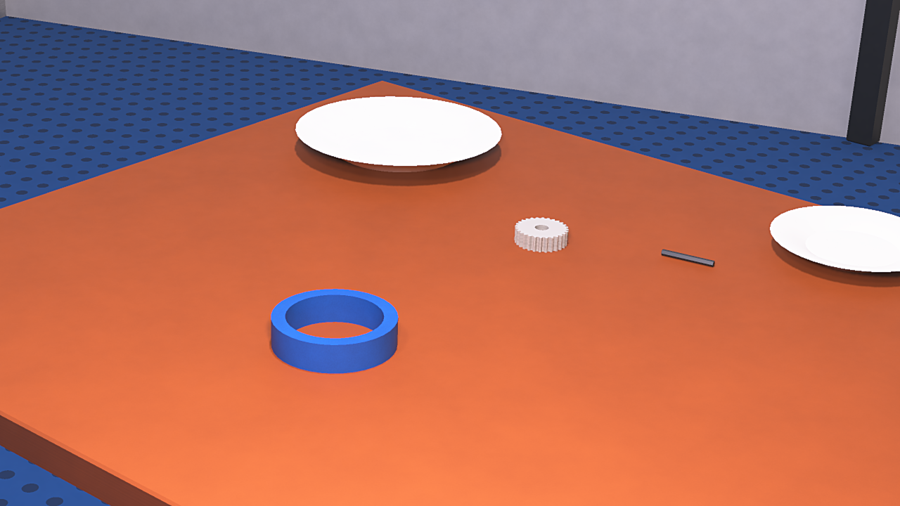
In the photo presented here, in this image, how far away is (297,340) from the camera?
118.6 centimetres

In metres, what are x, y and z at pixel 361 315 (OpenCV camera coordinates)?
(-0.070, 0.049, 1.260)

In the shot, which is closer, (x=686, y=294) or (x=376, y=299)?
(x=376, y=299)

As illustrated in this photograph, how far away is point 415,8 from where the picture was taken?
3996mm

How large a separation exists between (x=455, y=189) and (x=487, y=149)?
66 millimetres

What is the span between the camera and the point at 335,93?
3.91 m

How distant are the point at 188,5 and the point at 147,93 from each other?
457 millimetres

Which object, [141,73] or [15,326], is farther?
[141,73]

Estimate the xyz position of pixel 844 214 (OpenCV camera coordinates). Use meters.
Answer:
(0.368, -0.036, 1.485)

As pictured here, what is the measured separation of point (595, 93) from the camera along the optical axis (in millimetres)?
3916

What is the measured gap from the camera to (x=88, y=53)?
4.13 meters

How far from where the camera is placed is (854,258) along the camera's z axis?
4.636ft

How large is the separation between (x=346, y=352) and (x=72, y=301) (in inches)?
9.93

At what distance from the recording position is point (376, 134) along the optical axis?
1665mm

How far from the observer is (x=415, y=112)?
170.4 centimetres

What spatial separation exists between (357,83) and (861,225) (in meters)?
2.62

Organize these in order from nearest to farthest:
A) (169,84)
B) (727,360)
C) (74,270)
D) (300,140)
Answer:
(727,360) → (74,270) → (300,140) → (169,84)
